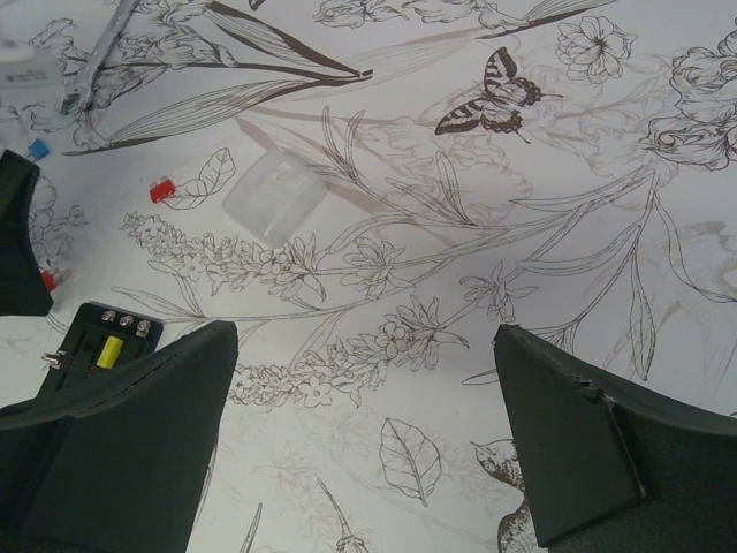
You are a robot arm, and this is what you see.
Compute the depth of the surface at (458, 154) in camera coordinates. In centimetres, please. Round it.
32
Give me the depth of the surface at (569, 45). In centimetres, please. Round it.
33
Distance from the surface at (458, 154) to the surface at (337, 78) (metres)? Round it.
0.12
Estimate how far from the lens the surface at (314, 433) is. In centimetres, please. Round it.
27
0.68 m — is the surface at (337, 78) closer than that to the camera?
Yep
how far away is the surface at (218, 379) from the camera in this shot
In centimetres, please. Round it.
13
